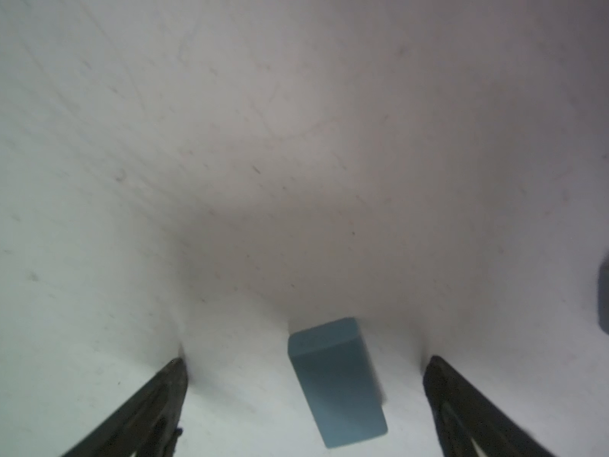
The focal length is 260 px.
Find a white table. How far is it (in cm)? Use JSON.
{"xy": [301, 118], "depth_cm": 6.9}
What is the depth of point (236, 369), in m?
0.098
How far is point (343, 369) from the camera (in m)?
0.087
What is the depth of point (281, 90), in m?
0.067
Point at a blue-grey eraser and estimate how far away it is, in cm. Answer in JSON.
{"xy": [334, 388], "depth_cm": 9.0}
